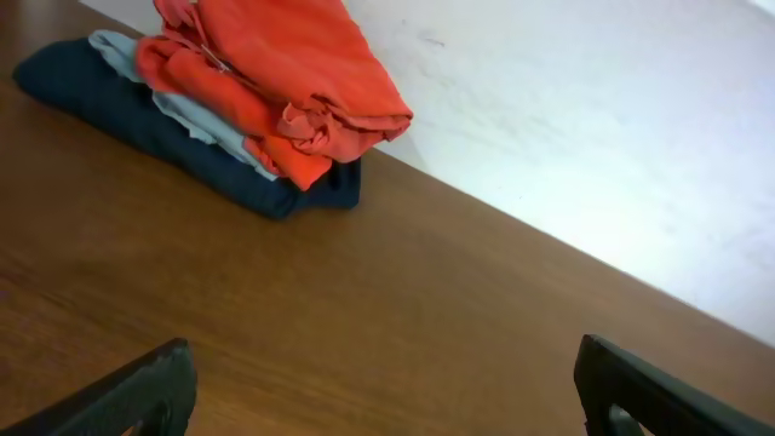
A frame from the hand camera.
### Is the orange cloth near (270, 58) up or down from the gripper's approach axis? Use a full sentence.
For pointing at the orange cloth near (270, 58), the required vertical shift in the end effector's frame is up.

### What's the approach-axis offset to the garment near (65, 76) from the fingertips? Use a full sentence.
The forward distance from the fingertips along the gripper's pointing direction to the garment near (65, 76) is 0.284 meters.

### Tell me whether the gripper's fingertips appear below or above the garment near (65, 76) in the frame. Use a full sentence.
In the frame, the gripper's fingertips are below the garment near (65, 76).

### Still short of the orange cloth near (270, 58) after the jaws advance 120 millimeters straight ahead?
Yes.

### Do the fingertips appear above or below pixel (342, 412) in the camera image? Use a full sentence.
In the camera image, the fingertips are above pixel (342, 412).

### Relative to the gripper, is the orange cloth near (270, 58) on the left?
Yes.

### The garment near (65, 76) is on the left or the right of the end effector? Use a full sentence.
Relative to the end effector, the garment near (65, 76) falls on the left.

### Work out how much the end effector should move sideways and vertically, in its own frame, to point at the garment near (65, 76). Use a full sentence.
In the end effector's frame, pointing the fingers straight at the garment near (65, 76) calls for a shift of 0.279 meters to the left and 0.034 meters up.

